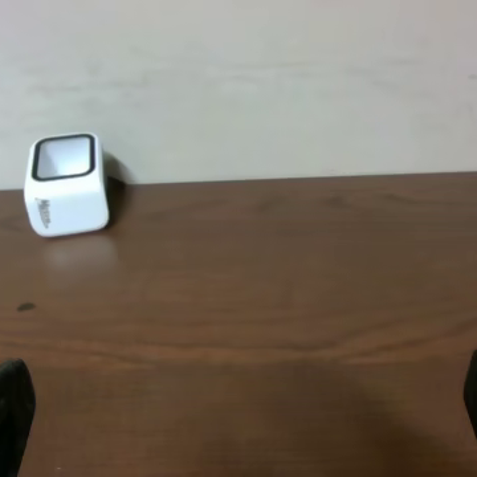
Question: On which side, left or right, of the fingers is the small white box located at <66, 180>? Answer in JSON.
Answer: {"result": "left"}

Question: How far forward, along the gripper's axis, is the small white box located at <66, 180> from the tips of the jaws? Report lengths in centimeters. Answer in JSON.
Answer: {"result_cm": 38.2}

